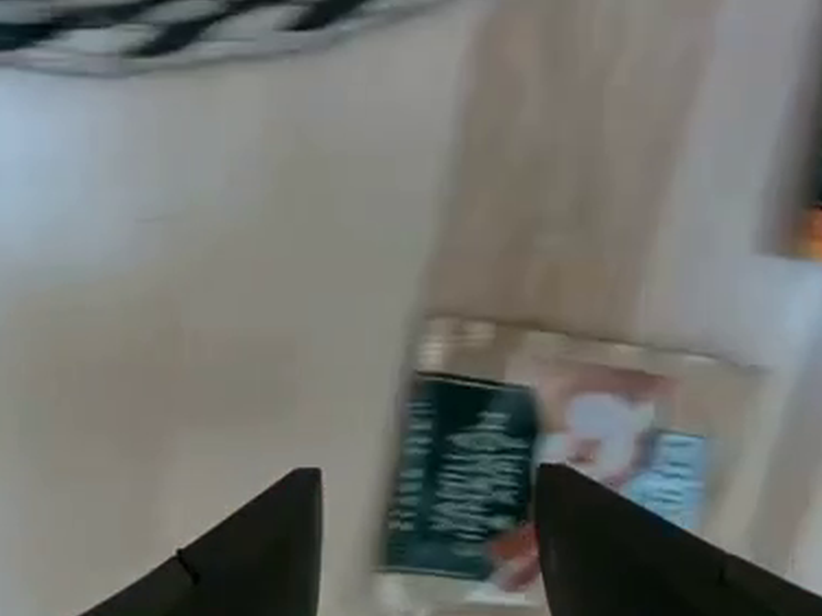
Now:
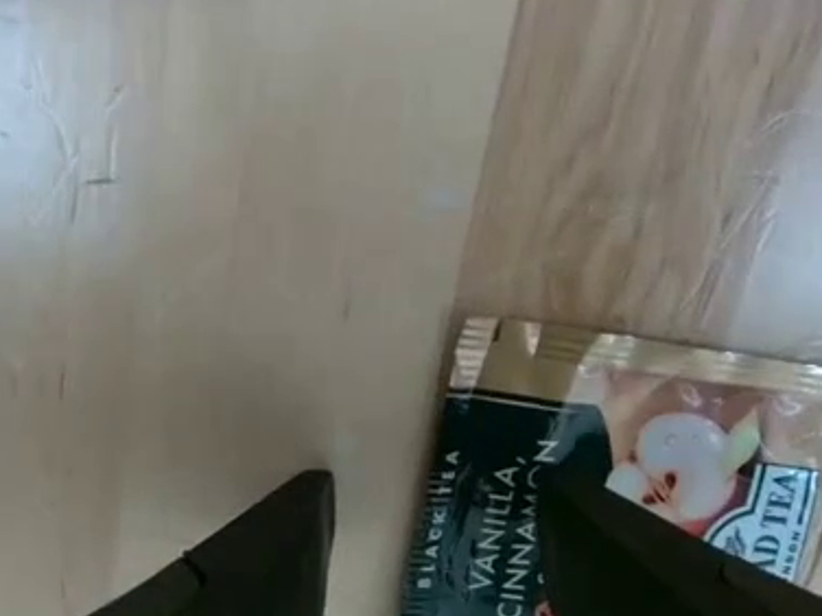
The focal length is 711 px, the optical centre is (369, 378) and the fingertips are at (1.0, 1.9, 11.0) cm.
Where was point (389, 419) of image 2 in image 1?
[372, 396]
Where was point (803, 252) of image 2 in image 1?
[685, 268]
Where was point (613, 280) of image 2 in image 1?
[543, 290]
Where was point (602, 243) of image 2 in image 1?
[532, 264]
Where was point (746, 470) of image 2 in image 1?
[650, 438]
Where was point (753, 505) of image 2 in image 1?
[658, 465]
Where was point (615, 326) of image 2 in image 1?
[548, 324]
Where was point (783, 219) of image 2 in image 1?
[668, 246]
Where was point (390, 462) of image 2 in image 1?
[373, 430]
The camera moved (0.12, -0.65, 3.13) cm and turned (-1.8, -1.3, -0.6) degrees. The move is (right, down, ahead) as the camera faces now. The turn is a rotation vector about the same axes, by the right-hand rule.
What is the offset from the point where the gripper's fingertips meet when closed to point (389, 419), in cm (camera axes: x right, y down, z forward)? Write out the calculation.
In image 1: (372, 396)
Lens distortion: small
With the camera's turn undone = (372, 396) rotated by (1.8, 1.3, 0.6) degrees = (388, 374)
Shift in y = 374 − 419 = -45 px
Pixels from centre = 374 − 378 = -4 px
Depth = (focal length × move down − pixels from centre × move ahead) ÷ shift = (711 × (-0.65) − (-4) × 3.13) ÷ (-45) = (-462.15 − (-12.52)) ÷ (-45) = -449.63 ÷ (-45) = 10.0 cm
Right of the camera = (x − centre x) × depth ÷ focal length = (389 − 369) × 10.0 ÷ 711 = 0.3 cm
Down from the camera = (y − centre y) × depth ÷ focal length = (419 − 378) × 10.0 ÷ 711 = 0.6 cm
Offset = (right, down, depth) − fingertips = (0.3, 0.6, 10.0) − (1.0, 1.9, 11.0) = (-0.7, -1.3, -1.0) cm
Would the fingertips close on that exact spot? maybe
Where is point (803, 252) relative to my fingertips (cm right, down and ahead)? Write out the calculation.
In image 1: (685, 268)
Lens distortion: small
With the camera's turn undone = (685, 268) rotated by (1.8, 1.3, 0.6) degrees = (708, 247)
Shift in x = 708 − 803 = -95 px
Pixels from centre = 708 − 369 = 339 px
Depth = (focal length × move right − pixels from centre × move ahead) ÷ shift = (711 × 0.12 − 339 × 3.13) ÷ (-95) = (85.32 − 1061.07) ÷ (-95) = -975.75 ÷ (-95) = 10.3 cm
Right of the camera = (x − centre x) × depth ÷ focal length = (803 − 369) × 10.3 ÷ 711 = 6.3 cm
Down from the camera = (y − centre y) × depth ÷ focal length = (252 − 378) × 10.3 ÷ 711 = -1.8 cm
Offset = (right, down, depth) − fingertips = (6.3, -1.8, 10.3) − (1.0, 1.9, 11.0) = (5.3, -3.7, -0.7) cm
Would the fingertips close on that exact spot? no
